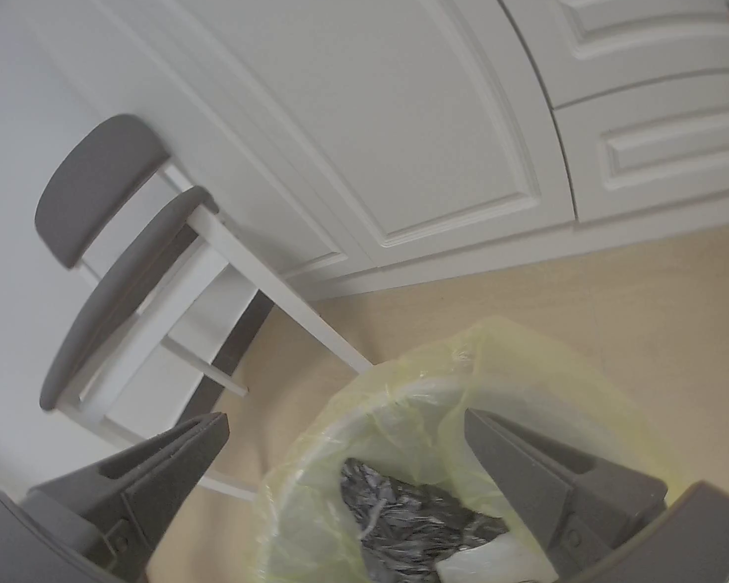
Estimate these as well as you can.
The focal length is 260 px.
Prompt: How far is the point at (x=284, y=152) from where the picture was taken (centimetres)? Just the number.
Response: 41.3

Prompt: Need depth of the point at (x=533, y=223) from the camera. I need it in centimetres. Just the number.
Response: 37.6

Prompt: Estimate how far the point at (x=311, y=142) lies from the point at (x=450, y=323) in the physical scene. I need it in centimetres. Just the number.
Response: 40.9

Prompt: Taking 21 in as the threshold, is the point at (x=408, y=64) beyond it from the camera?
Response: no

